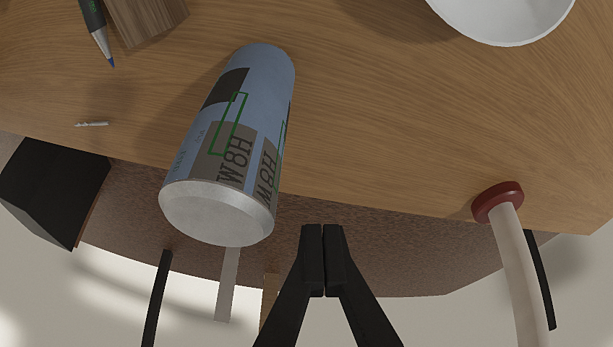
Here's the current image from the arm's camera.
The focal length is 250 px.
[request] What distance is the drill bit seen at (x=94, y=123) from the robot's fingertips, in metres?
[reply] 0.282 metres
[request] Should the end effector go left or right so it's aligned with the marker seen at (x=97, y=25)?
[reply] Left
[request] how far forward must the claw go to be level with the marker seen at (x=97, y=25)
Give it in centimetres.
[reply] 6.0 centimetres
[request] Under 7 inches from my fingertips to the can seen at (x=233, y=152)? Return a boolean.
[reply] True
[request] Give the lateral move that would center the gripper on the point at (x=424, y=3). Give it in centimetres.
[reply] 7.3 centimetres right
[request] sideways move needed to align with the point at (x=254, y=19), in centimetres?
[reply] 4.6 centimetres left
